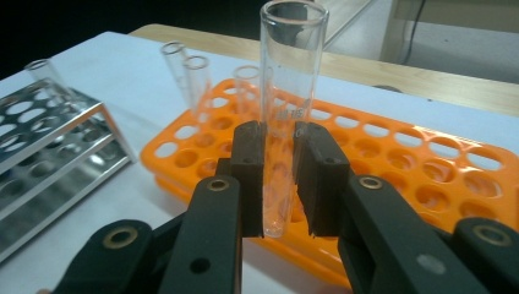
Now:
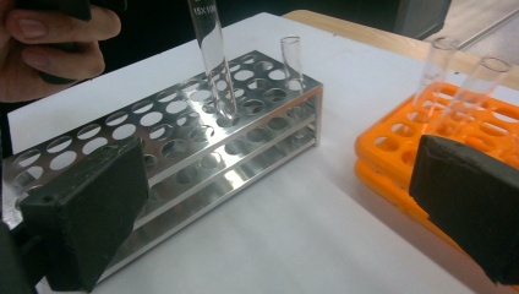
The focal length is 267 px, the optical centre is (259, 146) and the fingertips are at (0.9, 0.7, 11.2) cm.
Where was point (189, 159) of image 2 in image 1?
out of view
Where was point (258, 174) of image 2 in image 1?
[60, 209]
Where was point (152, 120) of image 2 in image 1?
out of view
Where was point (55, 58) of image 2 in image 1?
out of view
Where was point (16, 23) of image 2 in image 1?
out of view
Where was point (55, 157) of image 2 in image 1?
out of view
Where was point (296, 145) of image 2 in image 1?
[108, 167]
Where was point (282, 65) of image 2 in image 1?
[63, 90]
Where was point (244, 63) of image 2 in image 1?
[28, 94]
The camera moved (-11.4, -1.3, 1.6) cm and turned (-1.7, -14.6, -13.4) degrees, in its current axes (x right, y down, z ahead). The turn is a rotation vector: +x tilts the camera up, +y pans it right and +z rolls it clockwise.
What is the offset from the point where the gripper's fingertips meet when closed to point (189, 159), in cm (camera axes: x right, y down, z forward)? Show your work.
Same point in image 1: out of view, so can't triangulate
Estimated depth ≈ 18.5 cm
Right of the camera = (x − centre x) × depth ÷ focal length = (189 − 259) × 18.5 ÷ 267 = -4.9 cm
Down from the camera = (y − centre y) × depth ÷ focal length = (159 − 146) × 18.5 ÷ 267 = 0.9 cm
From the fingertips = (right, down, depth) − fingertips = (-4.9, 0.9, 18.5) − (0.9, 0.7, 11.2) = (-5.8, 0.2, 7.3) cm
If I closed now, would that point be between the fingertips? no
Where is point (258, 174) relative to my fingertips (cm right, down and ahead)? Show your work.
Same point in image 1: (60, 209)
Lens distortion: small
Without the rotation = (60, 209) rotated by (1.7, 14.6, 13.4) degrees = (144, 159)
Shift in x = 144 − 258 = -114 px
Pixels from centre = 144 − 259 = -115 px
Depth = (focal length × move right − pixels from centre × move ahead) ÷ shift = (267 × (-11.4) − (-115) × 1.6) ÷ (-114) = (-3043.8 − (-184)) ÷ (-114) = -2859.8 ÷ (-114) = 25.1 cm
Right of the camera = (x − centre x) × depth ÷ focal length = (258 − 259) × 25.1 ÷ 267 = -0.1 cm
Down from the camera = (y − centre y) × depth ÷ focal length = (174 − 146) × 25.1 ÷ 267 = 2.6 cm
From the fingertips = (right, down, depth) − fingertips = (-0.1, 2.6, 25.1) − (0.9, 0.7, 11.2) = (-1.0, 1.9, 13.9) cm
If I closed now, would that point be between the fingertips? no
